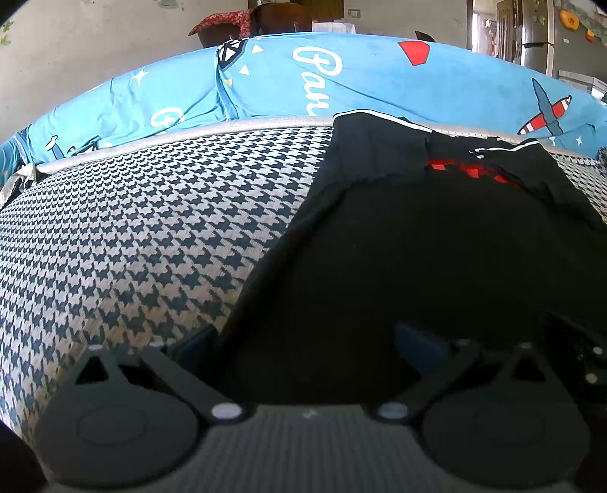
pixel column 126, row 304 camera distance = 7 inches
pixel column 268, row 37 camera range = 15 inches
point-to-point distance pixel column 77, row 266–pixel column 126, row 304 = 4 inches
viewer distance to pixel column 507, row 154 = 12 inches
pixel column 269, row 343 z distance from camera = 6 inches
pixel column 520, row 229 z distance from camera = 8 inches
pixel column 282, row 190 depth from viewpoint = 11 inches
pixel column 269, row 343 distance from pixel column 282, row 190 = 7 inches
